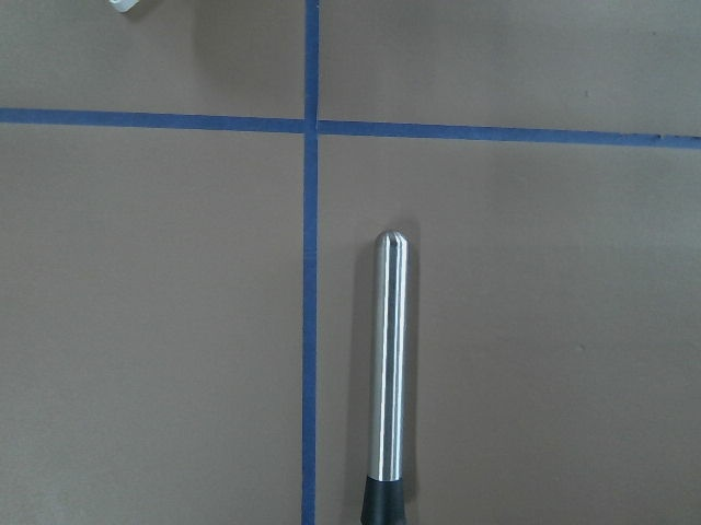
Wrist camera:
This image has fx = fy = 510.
Input: Guess how far the spot at x=530, y=411 is from the lens.
A) 38 cm
B) 6 cm
C) 11 cm
D) 20 cm
Output: A
Input: Please compare the spot at x=128, y=25 and the spot at x=687, y=487 and say which is nearer to the camera.
A) the spot at x=687, y=487
B) the spot at x=128, y=25
Output: B
Input: Let me know the depth of the spot at x=181, y=318.
A) 35 cm
B) 53 cm
Output: A
